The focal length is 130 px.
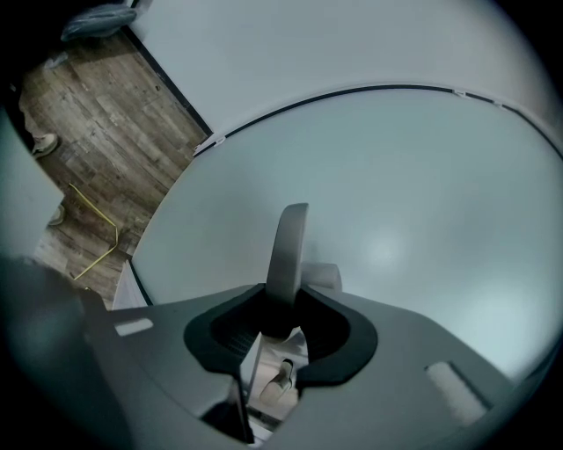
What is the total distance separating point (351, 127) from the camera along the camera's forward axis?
254mm

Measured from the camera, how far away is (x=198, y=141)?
82.7 cm

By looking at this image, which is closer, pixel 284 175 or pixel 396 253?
pixel 396 253

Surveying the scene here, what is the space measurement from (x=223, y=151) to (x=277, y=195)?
0.49 metres

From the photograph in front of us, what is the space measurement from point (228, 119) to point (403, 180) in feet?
3.14

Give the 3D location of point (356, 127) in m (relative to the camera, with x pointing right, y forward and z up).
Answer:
(0.176, 0.249, 0.229)

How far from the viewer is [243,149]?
449 mm

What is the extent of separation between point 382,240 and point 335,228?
0.06 meters

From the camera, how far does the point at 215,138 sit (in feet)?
2.33

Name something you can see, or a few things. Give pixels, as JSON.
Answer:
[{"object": "silver metal lever handle", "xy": [288, 243]}]

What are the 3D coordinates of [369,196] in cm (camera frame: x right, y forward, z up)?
(12.6, 16.9, 3.9)

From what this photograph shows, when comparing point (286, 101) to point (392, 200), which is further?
point (286, 101)

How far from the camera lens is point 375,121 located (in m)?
0.23

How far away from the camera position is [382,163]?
0.18 metres

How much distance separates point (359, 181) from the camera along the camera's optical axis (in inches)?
7.36

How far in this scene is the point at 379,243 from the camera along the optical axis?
137 mm

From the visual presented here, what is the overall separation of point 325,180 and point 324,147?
0.10 meters

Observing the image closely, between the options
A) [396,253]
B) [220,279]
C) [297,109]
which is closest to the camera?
[396,253]
